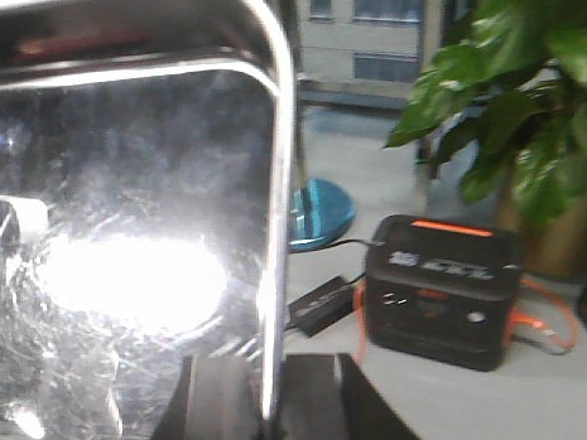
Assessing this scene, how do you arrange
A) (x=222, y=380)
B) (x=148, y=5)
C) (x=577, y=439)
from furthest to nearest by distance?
(x=577, y=439) → (x=148, y=5) → (x=222, y=380)

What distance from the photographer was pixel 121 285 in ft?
0.589

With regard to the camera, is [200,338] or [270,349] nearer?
[270,349]

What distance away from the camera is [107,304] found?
0.180 m

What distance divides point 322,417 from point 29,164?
13.8 cm

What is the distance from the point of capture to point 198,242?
0.569 ft

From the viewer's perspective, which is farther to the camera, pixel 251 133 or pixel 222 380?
pixel 251 133

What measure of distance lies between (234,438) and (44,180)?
0.128 m

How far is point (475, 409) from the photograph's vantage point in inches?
41.41

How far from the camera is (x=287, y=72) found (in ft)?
0.466

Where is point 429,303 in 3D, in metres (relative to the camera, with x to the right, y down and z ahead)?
(0.245, 0.151, 1.146)

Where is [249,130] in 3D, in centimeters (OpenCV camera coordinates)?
(-1.2, -2.5, 17.3)

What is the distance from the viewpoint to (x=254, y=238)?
167mm

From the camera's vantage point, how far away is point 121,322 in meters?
0.177

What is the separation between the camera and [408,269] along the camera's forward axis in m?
1.242

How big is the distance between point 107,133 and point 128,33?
0.032 meters

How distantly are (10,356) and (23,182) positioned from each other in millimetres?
54

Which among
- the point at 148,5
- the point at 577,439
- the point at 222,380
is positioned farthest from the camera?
the point at 577,439

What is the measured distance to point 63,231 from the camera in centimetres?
18.8

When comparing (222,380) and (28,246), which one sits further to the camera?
(28,246)

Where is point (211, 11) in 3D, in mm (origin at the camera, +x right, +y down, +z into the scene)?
(-21, -53, 160)

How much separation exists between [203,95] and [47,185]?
0.192ft

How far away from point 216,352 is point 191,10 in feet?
0.291
